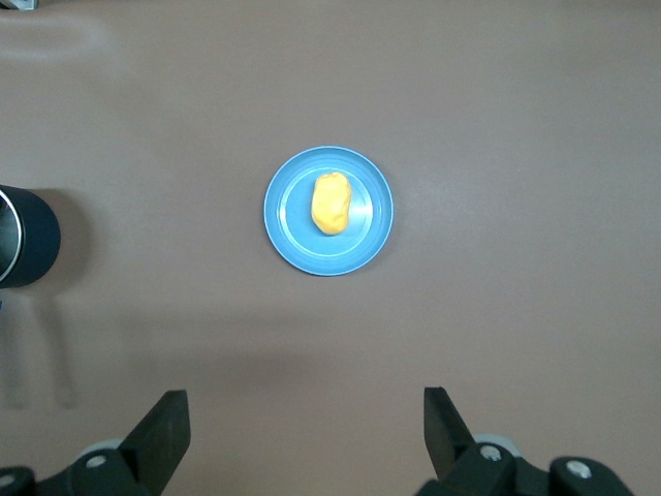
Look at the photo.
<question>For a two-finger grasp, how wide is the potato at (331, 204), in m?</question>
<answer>0.06 meters</answer>
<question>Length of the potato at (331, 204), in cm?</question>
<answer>9 centimeters</answer>
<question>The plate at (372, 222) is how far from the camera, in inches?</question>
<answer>25 inches</answer>
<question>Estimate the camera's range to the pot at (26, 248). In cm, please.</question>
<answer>57 centimeters</answer>
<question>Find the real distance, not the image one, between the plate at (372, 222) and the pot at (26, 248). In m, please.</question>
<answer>0.51 meters</answer>
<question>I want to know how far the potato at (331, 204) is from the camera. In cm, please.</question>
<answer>58 centimeters</answer>
